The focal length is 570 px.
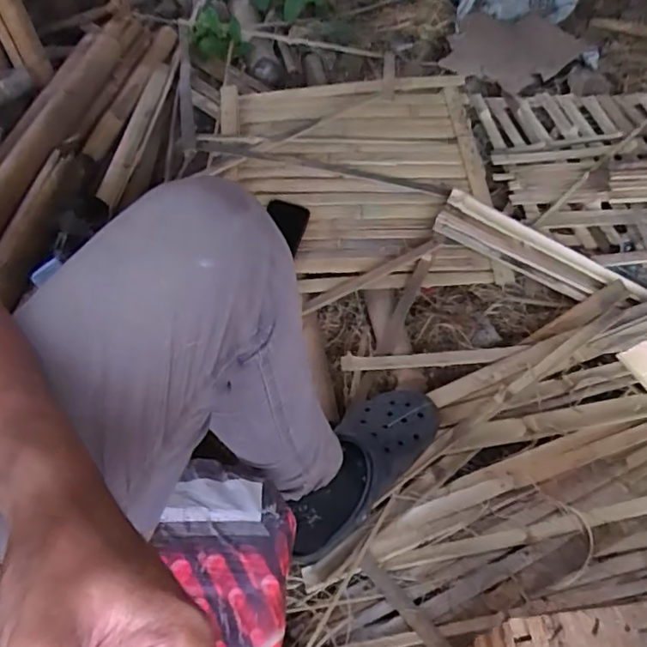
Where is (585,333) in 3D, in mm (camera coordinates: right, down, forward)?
(412, 15, 889)

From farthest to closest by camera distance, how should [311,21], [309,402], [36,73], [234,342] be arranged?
1. [311,21]
2. [36,73]
3. [309,402]
4. [234,342]

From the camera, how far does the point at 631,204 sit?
42.36 inches

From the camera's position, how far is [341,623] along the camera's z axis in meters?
0.671

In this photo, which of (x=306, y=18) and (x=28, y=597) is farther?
(x=306, y=18)

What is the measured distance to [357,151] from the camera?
1.081 meters

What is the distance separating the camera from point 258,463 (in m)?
0.574

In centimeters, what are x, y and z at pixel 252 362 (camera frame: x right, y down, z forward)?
(-5.6, 3.1, 45.0)

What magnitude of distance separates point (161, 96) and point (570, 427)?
3.281 feet

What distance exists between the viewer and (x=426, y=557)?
0.730 metres

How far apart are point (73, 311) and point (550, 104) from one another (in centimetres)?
135.3

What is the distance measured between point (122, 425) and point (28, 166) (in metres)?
0.836

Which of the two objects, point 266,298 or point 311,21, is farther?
point 311,21

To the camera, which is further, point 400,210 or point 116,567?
point 400,210

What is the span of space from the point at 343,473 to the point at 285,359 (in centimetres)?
30.1

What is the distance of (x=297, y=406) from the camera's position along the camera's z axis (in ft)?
1.717

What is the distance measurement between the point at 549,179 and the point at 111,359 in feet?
3.336

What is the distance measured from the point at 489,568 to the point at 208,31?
1235 millimetres

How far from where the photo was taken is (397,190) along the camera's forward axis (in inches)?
41.19

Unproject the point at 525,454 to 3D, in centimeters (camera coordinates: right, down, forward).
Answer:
(28.4, 18.4, 79.6)

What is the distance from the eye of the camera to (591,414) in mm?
812

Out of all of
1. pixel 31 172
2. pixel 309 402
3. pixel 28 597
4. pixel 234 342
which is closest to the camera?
pixel 28 597

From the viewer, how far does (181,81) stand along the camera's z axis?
3.761 ft
